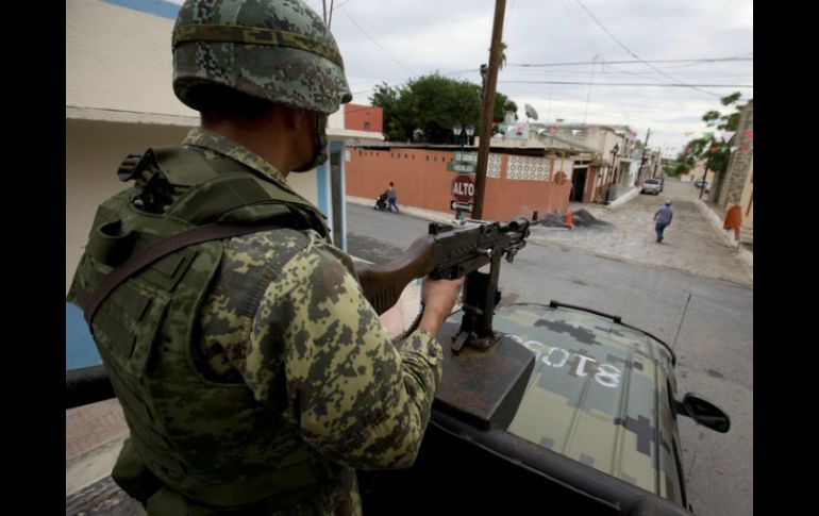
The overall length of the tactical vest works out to 56 cm.
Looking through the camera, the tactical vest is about 65 cm away.
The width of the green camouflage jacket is 60 cm.
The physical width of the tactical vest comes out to 39 cm.
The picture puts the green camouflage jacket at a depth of 64 cm.
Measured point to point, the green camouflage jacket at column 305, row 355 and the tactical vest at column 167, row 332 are 20 cm apart.
